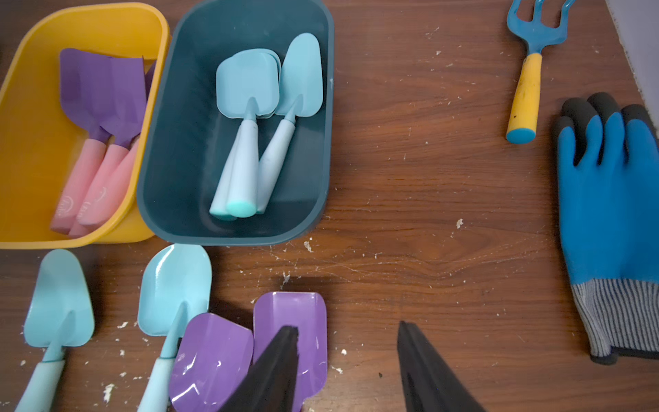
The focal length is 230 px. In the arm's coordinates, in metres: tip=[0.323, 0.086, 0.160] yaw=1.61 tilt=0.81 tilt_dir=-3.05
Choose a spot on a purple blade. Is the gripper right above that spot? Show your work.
Purple blade: pixel (298, 309)
Where the gripper would land: (351, 315)
Offset right in the image ≈ -0.050 m
Offset up in the image ≈ 0.005 m
Image right, in the arm's axes = (cos(yaw), sin(yaw)) = (cos(1.61), sin(1.61)) = (-0.039, 0.999)
Image up, in the arm's axes = (-sin(yaw), cos(yaw)) = (-0.999, -0.039)
Move = offset right × image right + offset up × image up = -0.050 × (-0.039, 0.999) + 0.005 × (-0.999, -0.039) = (-0.003, -0.050) m
Target = tip + move = (0.323, 0.086) + (-0.003, -0.050) = (0.320, 0.036) m
Distance to move = √((-0.003)² + (-0.050)²) = 0.050 m
Lined up (within 0.02 m)? 0.050 ≥ 0.02, so no
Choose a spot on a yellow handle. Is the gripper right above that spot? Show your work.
Yellow handle: pixel (522, 123)
Where the gripper would land: (351, 315)
Offset right in the image ≈ 0.184 m
Offset up in the image ≈ 0.181 m
Image right, in the arm's axes = (cos(yaw), sin(yaw)) = (cos(1.61), sin(1.61)) = (-0.039, 0.999)
Image up, in the arm's axes = (-sin(yaw), cos(yaw)) = (-0.999, -0.039)
Move = offset right × image right + offset up × image up = 0.184 × (-0.039, 0.999) + 0.181 × (-0.999, -0.039) = (-0.188, 0.177) m
Target = tip + move = (0.323, 0.086) + (-0.188, 0.177) = (0.135, 0.263) m
Distance to move = √((-0.188)² + 0.177²) = 0.258 m
Lined up (within 0.02 m)? 0.258 ≥ 0.02, so no
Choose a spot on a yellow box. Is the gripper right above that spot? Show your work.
Yellow box: pixel (122, 29)
Where the gripper would land: (351, 315)
Offset right in the image ≈ -0.260 m
Offset up in the image ≈ 0.281 m
Image right, in the arm's axes = (cos(yaw), sin(yaw)) = (cos(1.61), sin(1.61)) = (-0.039, 0.999)
Image up, in the arm's axes = (-sin(yaw), cos(yaw)) = (-0.999, -0.039)
Move = offset right × image right + offset up × image up = -0.260 × (-0.039, 0.999) + 0.281 × (-0.999, -0.039) = (-0.271, -0.271) m
Target = tip + move = (0.323, 0.086) + (-0.271, -0.271) = (0.052, -0.185) m
Distance to move = √((-0.271)² + (-0.271)²) = 0.383 m
Lined up (within 0.02 m)? 0.383 ≥ 0.02, so no
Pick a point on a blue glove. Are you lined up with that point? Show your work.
Blue glove: pixel (609, 156)
Where the gripper would land: (351, 315)
Offset right in the image ≈ 0.264 m
Offset up in the image ≈ 0.145 m
Image right, in the arm's axes = (cos(yaw), sin(yaw)) = (cos(1.61), sin(1.61)) = (-0.039, 0.999)
Image up, in the arm's axes = (-sin(yaw), cos(yaw)) = (-0.999, -0.039)
Move = offset right × image right + offset up × image up = 0.264 × (-0.039, 0.999) + 0.145 × (-0.999, -0.039) = (-0.155, 0.258) m
Target = tip + move = (0.323, 0.086) + (-0.155, 0.258) = (0.168, 0.344) m
Distance to move = √((-0.155)² + 0.258²) = 0.301 m
Lined up (within 0.02 m)? 0.301 ≥ 0.02, so no
